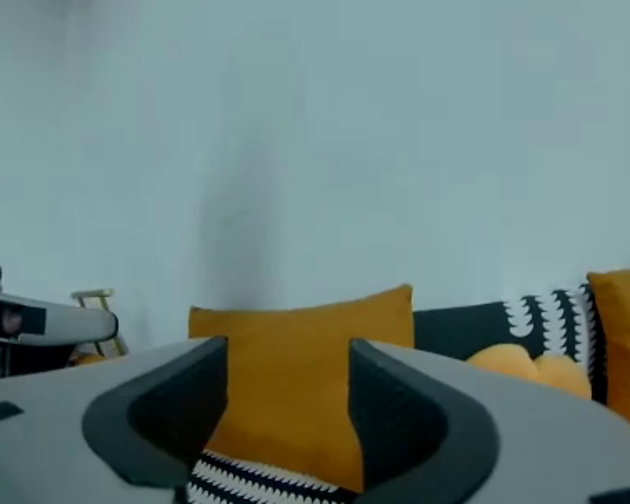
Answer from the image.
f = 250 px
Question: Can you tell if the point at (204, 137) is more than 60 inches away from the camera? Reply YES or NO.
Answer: NO

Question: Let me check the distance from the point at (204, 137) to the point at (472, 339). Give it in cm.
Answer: roughly 81.8 centimeters

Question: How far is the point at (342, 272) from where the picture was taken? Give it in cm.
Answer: Looks like 57.1 centimeters.

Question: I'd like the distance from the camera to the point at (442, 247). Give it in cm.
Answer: It's roughly 48.9 centimeters from the lens.

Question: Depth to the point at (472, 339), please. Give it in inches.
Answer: That's 17.6 inches.

